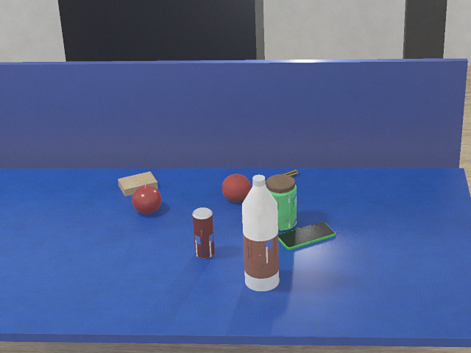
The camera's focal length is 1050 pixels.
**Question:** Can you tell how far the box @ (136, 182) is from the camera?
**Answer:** Roughly 3.11 meters.

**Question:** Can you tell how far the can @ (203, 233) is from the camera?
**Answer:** Roughly 2.76 meters.

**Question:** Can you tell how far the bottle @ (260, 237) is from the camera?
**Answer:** Roughly 2.59 meters.

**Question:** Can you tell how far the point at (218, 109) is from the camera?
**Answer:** Roughly 3.29 meters.

